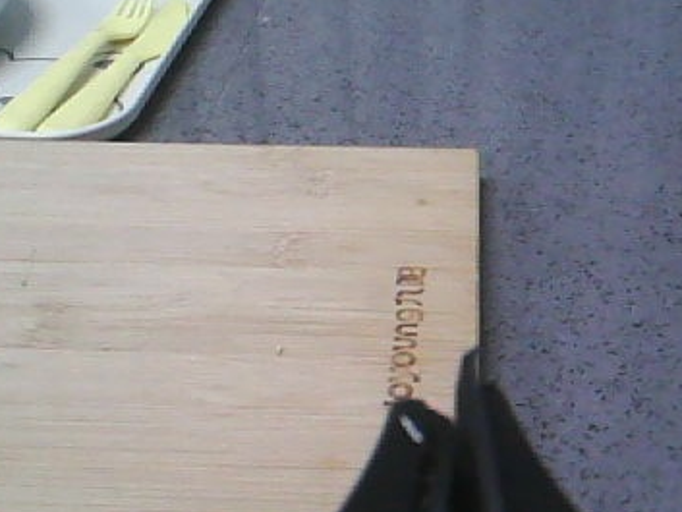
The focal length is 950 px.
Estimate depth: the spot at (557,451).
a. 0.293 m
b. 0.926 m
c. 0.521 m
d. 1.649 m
a
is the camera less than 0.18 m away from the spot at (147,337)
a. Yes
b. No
b
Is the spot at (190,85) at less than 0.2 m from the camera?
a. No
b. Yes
a
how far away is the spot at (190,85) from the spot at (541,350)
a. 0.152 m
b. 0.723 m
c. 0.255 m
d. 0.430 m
c
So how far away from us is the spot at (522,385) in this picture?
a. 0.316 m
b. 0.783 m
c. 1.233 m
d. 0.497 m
a
